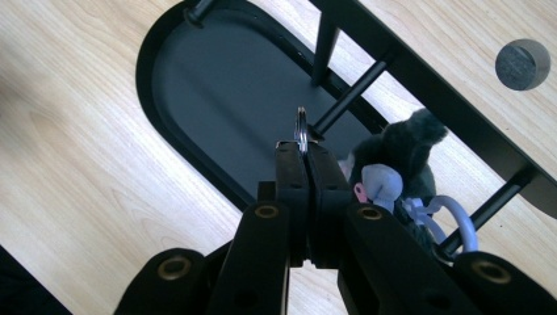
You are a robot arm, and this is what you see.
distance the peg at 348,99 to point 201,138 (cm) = 21.3
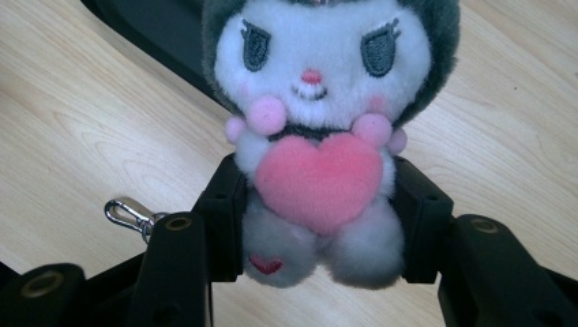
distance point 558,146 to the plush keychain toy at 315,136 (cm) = 28.8
